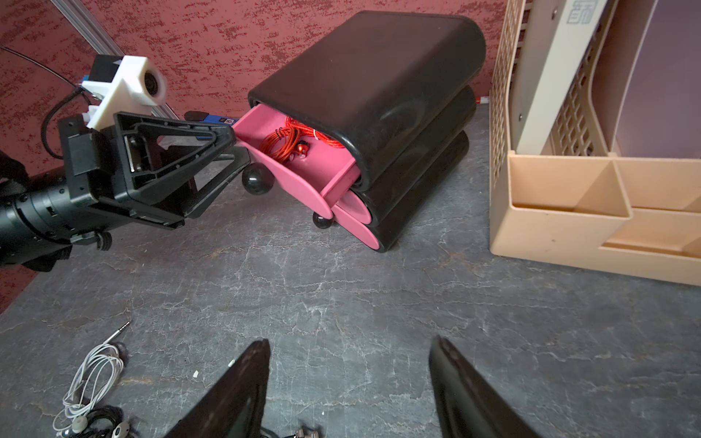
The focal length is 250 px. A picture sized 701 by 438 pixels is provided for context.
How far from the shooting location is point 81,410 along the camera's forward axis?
0.297 m

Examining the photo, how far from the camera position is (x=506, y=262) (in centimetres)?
28.8

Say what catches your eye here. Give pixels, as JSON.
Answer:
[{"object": "open top drawer", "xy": [303, 178]}]

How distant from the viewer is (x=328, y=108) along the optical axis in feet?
0.709

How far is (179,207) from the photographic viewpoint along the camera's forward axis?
8.91 inches

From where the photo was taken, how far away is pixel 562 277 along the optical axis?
265 mm

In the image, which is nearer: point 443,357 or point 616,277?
point 443,357

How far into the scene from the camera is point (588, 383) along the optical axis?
0.708 feet

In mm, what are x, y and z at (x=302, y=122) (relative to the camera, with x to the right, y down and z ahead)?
(-39, -78, 224)

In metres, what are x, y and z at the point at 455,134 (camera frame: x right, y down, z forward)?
(0.131, -0.089, 0.293)

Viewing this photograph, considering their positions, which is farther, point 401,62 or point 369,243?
point 369,243

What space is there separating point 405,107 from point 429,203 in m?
0.173

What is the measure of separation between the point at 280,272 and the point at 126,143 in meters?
0.225

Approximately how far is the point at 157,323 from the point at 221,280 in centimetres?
10.2

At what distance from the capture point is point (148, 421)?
28.6 cm

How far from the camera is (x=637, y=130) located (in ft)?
0.693

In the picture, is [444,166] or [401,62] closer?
[401,62]

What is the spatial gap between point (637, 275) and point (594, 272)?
31mm
